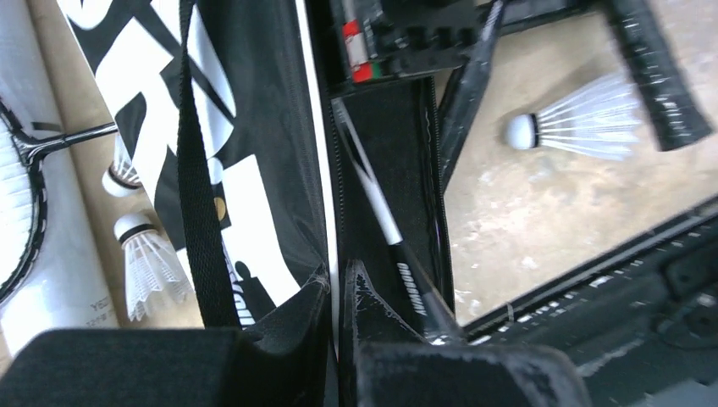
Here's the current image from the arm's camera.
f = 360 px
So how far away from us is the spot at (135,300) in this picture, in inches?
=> about 10 inches
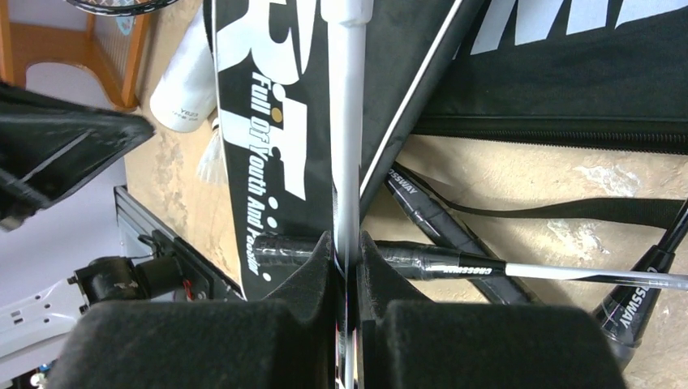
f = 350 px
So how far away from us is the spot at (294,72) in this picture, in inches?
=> about 10 inches
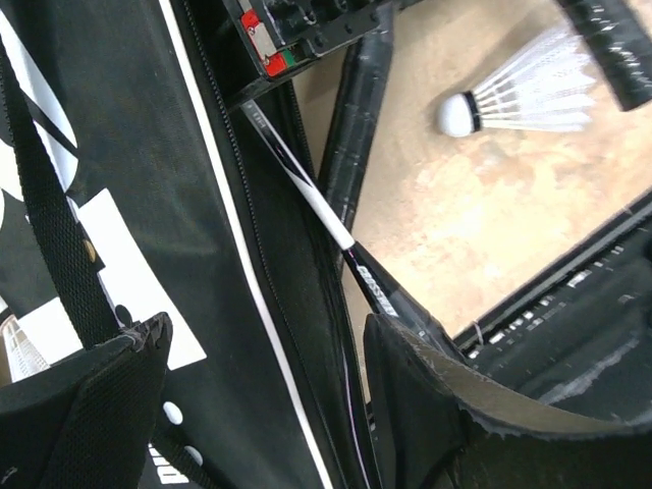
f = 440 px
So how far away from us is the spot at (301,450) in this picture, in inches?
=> about 7 inches
